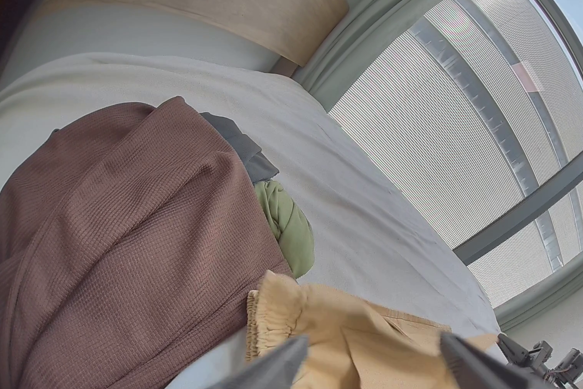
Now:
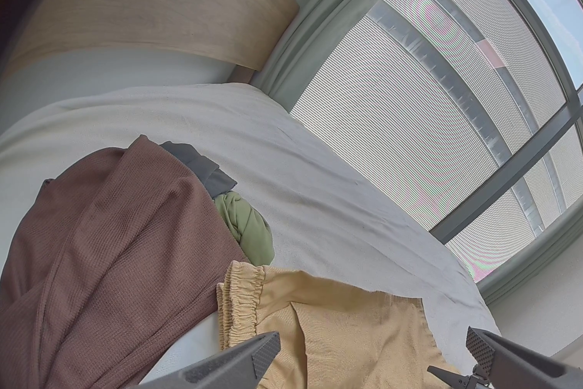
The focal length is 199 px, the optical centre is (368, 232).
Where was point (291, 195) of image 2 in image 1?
[331, 194]
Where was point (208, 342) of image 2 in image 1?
[231, 367]
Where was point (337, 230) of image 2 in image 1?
[374, 239]
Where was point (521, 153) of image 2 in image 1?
[552, 182]
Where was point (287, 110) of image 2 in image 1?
[326, 111]
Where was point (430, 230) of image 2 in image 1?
[453, 250]
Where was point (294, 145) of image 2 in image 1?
[333, 144]
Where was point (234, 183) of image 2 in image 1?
[276, 171]
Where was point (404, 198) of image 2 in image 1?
[432, 214]
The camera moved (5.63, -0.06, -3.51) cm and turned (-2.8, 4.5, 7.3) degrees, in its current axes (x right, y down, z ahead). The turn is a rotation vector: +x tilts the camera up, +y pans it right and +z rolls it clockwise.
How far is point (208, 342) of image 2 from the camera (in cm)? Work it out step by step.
In image 1: (231, 367)
Lens distortion: too large to triangulate
Depth by eye ≈ 13.7 cm
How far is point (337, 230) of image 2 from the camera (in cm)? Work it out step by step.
In image 1: (374, 239)
Lens distortion: small
Without the rotation = (374, 239) rotated by (2.8, -4.5, -7.3) degrees = (359, 229)
Parallax in x = 359 - 337 = 22 px
Pixels from centre = 359 - 368 = -9 px
Depth = (focal length · move right - pixels from centre · move ahead) / parallax = (199 · 5.63 - (-9) · (-3.51)) / 22 = (1120.37 - 31.59) / 22 = 1088.78 / 22 = 49.5 cm
